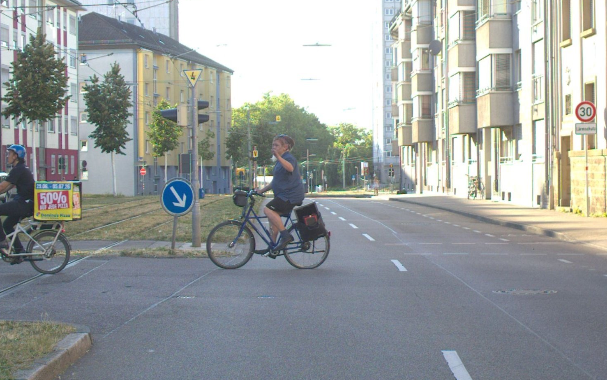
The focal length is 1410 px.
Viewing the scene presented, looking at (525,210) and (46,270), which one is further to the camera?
(525,210)

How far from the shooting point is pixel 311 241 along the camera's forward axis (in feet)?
69.3

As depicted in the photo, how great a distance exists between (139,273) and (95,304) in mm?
4739

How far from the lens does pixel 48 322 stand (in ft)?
42.0

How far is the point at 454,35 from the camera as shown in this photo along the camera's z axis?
7677 centimetres

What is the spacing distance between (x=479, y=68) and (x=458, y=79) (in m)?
11.2

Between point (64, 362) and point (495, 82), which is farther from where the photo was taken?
point (495, 82)

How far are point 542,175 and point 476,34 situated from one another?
14574mm

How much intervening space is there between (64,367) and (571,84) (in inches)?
1460

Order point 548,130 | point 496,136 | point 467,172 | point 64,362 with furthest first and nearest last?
point 467,172 > point 496,136 > point 548,130 > point 64,362

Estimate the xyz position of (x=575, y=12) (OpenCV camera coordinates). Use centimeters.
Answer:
(864, -559, 4469)

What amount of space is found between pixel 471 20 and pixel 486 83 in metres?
2.86

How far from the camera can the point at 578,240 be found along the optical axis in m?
30.7

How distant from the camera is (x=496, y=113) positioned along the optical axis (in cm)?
5525

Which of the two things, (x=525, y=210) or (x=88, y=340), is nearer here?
(x=88, y=340)

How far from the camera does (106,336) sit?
12.6m

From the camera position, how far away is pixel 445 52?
7708cm

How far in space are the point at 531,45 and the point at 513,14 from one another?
2.14 m

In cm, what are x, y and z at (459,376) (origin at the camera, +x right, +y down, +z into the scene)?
(116, 138, 1048)

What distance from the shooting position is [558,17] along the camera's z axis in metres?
46.4

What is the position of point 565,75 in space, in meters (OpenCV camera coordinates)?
(8.45, -3.66, 45.51)

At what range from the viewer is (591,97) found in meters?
42.1

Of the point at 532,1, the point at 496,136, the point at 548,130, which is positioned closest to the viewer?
the point at 548,130
